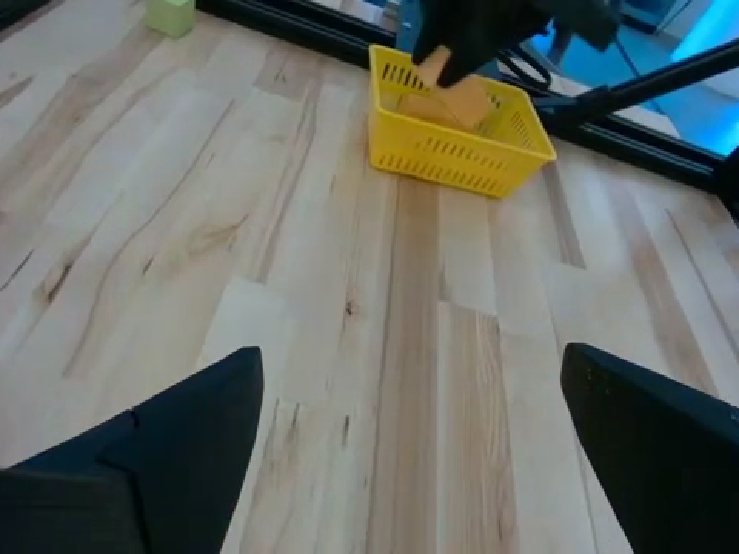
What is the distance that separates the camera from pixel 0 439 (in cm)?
20.0

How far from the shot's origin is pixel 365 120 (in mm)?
454

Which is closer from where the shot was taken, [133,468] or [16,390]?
[133,468]

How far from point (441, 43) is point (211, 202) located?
0.679 ft

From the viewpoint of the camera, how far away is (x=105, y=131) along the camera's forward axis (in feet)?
1.108

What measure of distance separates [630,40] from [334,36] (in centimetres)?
453.1

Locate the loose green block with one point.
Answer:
[171, 16]

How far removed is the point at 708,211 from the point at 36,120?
64.4cm

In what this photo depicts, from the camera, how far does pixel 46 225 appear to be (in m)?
0.274

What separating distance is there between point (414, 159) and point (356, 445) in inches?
9.34

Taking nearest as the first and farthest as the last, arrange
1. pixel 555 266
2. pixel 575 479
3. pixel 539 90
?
pixel 575 479 < pixel 555 266 < pixel 539 90

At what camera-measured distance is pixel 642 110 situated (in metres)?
0.692

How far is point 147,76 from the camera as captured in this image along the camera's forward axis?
39.4 centimetres

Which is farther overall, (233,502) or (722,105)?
(722,105)

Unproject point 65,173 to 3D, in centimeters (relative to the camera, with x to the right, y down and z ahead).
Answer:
(-18.7, -6.4, 30.3)

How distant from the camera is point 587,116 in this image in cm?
54.1

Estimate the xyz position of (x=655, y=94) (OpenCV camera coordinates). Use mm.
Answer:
(295, -188, 513)

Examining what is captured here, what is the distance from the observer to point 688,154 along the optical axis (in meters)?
0.602
